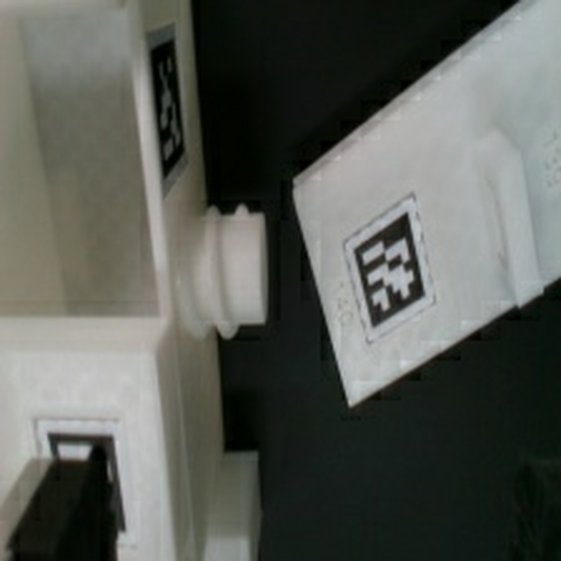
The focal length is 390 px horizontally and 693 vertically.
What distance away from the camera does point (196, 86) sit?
143 millimetres

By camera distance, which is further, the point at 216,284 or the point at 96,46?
the point at 96,46

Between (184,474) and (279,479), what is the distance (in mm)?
68

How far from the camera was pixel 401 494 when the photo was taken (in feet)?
0.587

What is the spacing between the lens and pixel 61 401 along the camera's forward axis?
0.109 meters

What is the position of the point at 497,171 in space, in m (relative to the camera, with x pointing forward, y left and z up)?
(0.115, -0.061, 0.017)

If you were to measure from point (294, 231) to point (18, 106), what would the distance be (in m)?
0.102

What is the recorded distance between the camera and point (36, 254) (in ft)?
0.488

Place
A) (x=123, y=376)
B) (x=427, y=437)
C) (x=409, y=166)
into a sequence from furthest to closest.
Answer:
(x=427, y=437) → (x=409, y=166) → (x=123, y=376)

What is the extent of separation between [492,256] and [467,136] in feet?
0.086

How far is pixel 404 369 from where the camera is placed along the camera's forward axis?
0.488 feet

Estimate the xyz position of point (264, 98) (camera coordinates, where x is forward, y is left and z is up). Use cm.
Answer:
(14.4, 0.7, 3.6)

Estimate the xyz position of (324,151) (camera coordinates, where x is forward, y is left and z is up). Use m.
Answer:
(0.147, -0.015, 0.026)

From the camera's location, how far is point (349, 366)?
15.1cm

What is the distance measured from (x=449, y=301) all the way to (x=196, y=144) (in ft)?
0.315

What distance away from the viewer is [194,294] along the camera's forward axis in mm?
119

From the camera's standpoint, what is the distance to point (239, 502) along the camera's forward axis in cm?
16.1

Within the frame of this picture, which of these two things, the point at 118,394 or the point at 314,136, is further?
the point at 314,136

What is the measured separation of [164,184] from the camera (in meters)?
0.110

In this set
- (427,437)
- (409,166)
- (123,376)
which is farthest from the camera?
(427,437)

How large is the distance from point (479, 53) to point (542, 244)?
0.143 feet

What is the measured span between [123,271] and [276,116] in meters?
0.072

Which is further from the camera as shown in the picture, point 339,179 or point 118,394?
point 339,179
